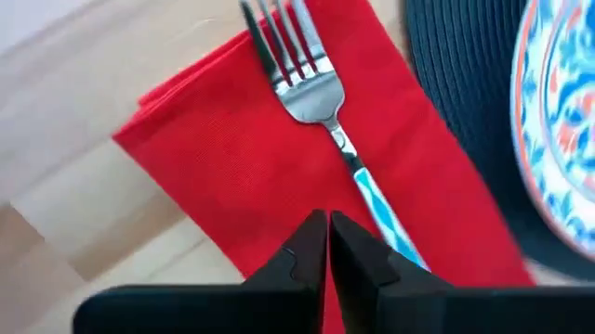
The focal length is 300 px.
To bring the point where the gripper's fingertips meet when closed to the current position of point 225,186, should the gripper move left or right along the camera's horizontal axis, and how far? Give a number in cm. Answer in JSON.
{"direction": "left", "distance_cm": 4.2}

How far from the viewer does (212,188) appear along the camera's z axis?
129 mm

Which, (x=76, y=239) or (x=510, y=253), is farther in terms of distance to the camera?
(x=510, y=253)

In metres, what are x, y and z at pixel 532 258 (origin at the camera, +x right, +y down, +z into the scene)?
(0.140, 0.053, 0.179)

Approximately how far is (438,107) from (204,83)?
11.1 centimetres

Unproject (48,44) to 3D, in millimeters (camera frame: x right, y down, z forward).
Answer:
(-98, -49, 116)

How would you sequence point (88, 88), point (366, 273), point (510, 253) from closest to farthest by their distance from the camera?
point (366, 273)
point (88, 88)
point (510, 253)

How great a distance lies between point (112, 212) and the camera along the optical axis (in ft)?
0.42

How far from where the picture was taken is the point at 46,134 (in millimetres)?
120

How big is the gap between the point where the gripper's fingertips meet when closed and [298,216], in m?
0.03

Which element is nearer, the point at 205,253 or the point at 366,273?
the point at 366,273

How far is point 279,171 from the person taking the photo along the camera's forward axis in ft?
0.43

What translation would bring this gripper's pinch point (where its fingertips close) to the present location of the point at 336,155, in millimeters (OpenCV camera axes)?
(6, -26, 27)

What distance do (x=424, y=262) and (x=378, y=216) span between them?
0.04 meters

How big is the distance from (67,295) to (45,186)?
0.05 meters

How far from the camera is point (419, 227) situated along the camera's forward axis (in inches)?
6.13

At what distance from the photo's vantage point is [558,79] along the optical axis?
0.514 ft

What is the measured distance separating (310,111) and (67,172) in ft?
0.34

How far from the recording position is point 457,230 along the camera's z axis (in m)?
0.16

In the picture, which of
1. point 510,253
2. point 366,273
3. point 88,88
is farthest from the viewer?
point 510,253

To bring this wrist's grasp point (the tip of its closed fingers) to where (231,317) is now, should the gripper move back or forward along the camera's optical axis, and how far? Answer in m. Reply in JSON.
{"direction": "back", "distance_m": 0.075}

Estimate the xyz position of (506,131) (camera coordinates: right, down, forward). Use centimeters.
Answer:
(10.9, -2.1, 15.8)

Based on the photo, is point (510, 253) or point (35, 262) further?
point (510, 253)

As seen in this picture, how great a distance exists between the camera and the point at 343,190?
139 millimetres

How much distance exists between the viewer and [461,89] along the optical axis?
151 millimetres

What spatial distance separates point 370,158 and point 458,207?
0.06 meters

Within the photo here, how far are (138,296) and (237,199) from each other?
0.10 meters
